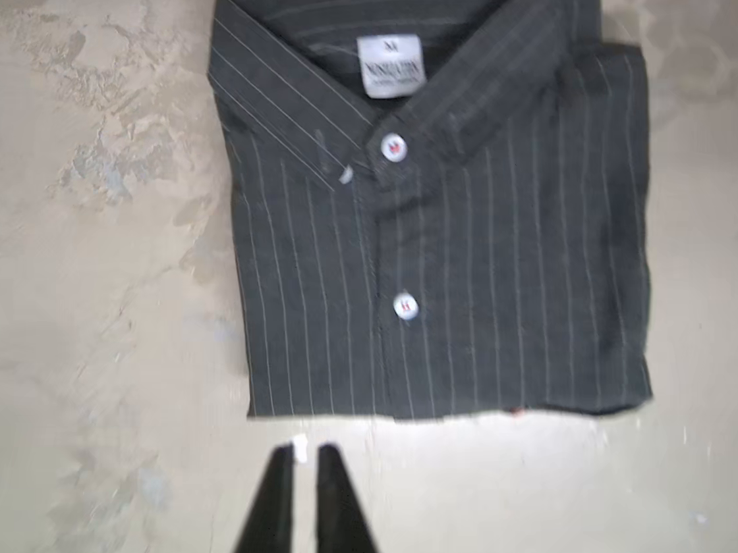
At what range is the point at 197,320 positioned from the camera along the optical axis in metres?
0.287

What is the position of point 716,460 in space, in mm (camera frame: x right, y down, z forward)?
(210, 103, 324)

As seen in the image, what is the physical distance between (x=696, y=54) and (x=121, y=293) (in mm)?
368

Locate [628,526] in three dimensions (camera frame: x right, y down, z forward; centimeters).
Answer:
(16.2, 14.7, 33.4)

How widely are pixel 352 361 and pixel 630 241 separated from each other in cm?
15.3

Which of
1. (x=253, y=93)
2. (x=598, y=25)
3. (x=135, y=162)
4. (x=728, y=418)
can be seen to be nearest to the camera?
(x=253, y=93)

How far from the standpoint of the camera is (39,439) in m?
0.306

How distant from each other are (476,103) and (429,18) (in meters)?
0.046

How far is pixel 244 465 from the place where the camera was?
0.315 meters

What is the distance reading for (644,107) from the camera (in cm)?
23.6

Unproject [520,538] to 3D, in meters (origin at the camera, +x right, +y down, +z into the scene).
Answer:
(0.096, 0.160, 0.334)

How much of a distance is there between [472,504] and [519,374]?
119 millimetres

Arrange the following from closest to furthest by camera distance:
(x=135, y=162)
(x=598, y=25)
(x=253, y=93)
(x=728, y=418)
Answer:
1. (x=253, y=93)
2. (x=598, y=25)
3. (x=135, y=162)
4. (x=728, y=418)

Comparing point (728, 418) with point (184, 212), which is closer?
point (184, 212)

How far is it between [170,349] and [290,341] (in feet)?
0.326

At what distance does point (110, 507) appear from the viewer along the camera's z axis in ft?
1.054

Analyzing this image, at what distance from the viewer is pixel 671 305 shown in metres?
0.296

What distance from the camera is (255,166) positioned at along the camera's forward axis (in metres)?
0.217

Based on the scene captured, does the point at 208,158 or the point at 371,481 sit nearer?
the point at 208,158

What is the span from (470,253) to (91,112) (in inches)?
9.48

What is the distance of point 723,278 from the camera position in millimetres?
293

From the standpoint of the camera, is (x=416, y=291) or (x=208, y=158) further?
(x=208, y=158)

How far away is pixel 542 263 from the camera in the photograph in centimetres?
24.2
